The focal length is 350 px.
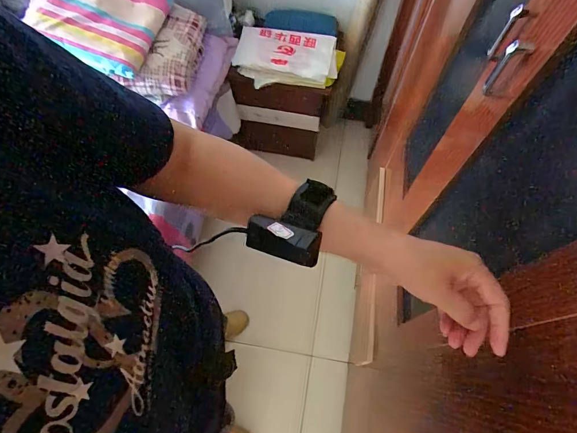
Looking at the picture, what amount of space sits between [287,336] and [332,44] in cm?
106.0

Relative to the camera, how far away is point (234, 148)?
0.358 m

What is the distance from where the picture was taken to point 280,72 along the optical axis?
3.797 feet

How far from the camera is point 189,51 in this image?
101.2 cm

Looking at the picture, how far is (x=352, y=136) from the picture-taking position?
4.926 feet

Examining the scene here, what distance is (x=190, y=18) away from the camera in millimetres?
1074

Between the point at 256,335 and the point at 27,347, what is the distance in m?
1.235

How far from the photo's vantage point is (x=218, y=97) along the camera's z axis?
1238mm

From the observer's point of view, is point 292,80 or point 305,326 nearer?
point 292,80

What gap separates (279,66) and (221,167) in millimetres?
925

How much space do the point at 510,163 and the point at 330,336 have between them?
985mm

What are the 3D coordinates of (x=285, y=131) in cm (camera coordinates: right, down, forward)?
(-0.9, -35.2, 146.3)

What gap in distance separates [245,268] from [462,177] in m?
0.953

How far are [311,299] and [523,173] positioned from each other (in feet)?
3.098

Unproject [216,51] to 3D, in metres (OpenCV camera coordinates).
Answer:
(-0.230, -0.532, 1.146)

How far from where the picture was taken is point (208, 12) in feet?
3.610

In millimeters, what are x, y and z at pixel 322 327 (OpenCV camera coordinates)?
(129, 416, 1317)

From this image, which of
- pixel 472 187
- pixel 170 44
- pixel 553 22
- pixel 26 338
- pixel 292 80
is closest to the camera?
pixel 26 338

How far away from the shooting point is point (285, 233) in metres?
0.314

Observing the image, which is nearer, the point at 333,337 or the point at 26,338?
the point at 26,338

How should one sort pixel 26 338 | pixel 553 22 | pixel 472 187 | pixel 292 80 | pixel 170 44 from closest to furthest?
1. pixel 26 338
2. pixel 553 22
3. pixel 472 187
4. pixel 170 44
5. pixel 292 80

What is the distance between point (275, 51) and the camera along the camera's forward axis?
45.99 inches

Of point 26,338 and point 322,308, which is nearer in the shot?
point 26,338
